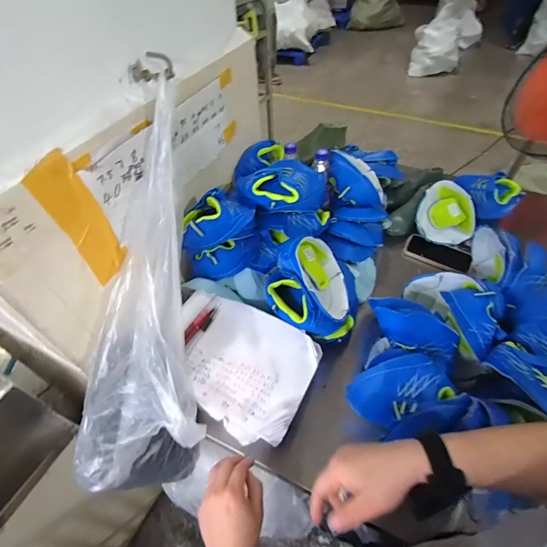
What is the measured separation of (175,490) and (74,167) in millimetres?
746

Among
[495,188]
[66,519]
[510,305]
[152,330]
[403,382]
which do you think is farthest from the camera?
[495,188]

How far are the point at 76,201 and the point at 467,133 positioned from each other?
265.8cm

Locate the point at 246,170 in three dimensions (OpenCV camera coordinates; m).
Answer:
(-0.062, -0.241, 0.781)

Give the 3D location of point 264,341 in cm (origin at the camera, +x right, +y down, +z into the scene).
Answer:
(-1.7, 12.3, 63.2)

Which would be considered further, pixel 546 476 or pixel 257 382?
pixel 257 382

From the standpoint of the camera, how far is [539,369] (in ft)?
1.803

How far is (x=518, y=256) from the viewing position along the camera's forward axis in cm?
70.3

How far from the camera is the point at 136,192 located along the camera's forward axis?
0.528 meters

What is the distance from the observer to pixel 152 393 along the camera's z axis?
0.430 metres

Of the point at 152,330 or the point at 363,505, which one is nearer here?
the point at 363,505

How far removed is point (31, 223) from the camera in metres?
0.408

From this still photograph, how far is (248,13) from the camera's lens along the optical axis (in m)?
1.162

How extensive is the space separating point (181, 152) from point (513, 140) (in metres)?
1.216

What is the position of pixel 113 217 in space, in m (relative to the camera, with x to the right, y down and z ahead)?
(-0.242, -0.085, 0.513)

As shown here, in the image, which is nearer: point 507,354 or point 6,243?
point 6,243

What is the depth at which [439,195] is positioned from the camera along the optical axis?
0.926m

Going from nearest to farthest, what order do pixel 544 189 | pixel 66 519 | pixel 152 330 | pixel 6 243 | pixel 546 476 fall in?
pixel 546 476
pixel 6 243
pixel 152 330
pixel 66 519
pixel 544 189

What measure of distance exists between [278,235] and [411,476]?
1.759 ft

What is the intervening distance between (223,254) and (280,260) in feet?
0.395

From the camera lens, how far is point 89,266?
510mm

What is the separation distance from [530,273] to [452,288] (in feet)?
0.496

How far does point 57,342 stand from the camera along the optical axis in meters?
0.501
